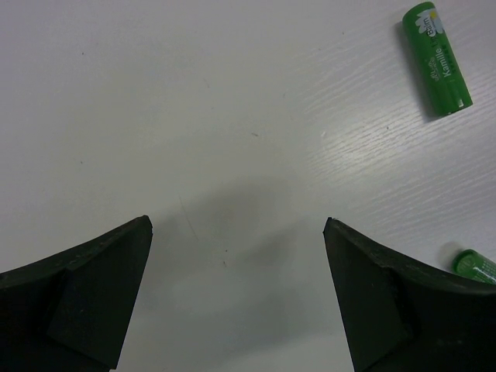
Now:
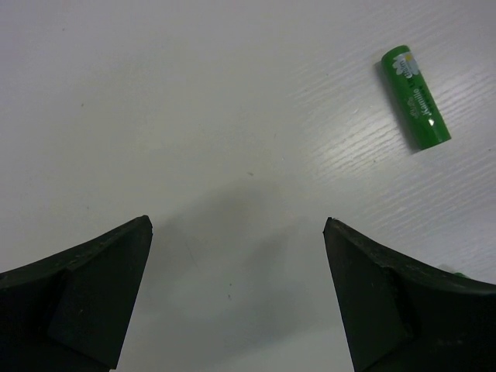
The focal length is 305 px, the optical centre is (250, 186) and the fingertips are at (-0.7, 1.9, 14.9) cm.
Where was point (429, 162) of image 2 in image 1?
[447, 131]
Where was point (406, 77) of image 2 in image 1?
[429, 36]
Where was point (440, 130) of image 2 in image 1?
[462, 94]
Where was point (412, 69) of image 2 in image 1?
[436, 27]
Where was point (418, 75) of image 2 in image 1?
[442, 34]
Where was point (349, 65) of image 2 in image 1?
[367, 25]
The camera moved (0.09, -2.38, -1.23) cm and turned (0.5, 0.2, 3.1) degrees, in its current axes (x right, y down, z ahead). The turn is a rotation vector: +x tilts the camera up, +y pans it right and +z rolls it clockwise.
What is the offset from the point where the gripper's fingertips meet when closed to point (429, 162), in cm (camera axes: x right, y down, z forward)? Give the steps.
Match in image 1: (447, 131)
Lens distortion: small
With the camera's turn undone = (447, 131) rotated by (-0.5, -0.2, -3.1) degrees = (442, 123)
Disparity in y = 123 - 162 = -39 px
Pixels from centre = 123 - 186 = -63 px
Depth = (focal length * move down - pixels from centre * move ahead) / disparity = (305 * (-2.38) - (-63) * (-1.23)) / (-39) = (-725.9 - 77.49) / (-39) = -803.39 / (-39) = 20.6 cm
Right of the camera = (x - centre x) * depth / focal length = (429 - 250) * 20.6 / 305 = 12.1 cm
Down from the camera = (y - centre y) * depth / focal length = (162 - 186) * 20.6 / 305 = -1.6 cm
From the fingertips = (right, down, depth) - fingertips = (12.1, -1.6, 20.6) - (-0.7, 1.9, 14.9) = (12.8, -3.5, 5.7) cm
Between the fingers? no
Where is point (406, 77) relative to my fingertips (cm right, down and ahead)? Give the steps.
Match in image 1: (429, 36)
Lens distortion: small
With the camera's turn undone = (429, 36) rotated by (-0.5, -0.2, -3.1) degrees = (419, 30)
Disparity in y = 30 - 77 = -47 px
Pixels from centre = 30 - 186 = -156 px
Depth = (focal length * move down - pixels from centre * move ahead) / disparity = (305 * (-2.38) - (-156) * (-1.23)) / (-47) = (-725.9 - 191.88) / (-47) = -917.78 / (-47) = 19.5 cm
Right of the camera = (x - centre x) * depth / focal length = (406 - 250) * 19.5 / 305 = 10.0 cm
Down from the camera = (y - centre y) * depth / focal length = (77 - 186) * 19.5 / 305 = -7.0 cm
From the fingertips = (right, down, depth) - fingertips = (10.0, -7.0, 19.5) - (-0.7, 1.9, 14.9) = (10.7, -8.9, 4.6) cm
Between the fingers? no
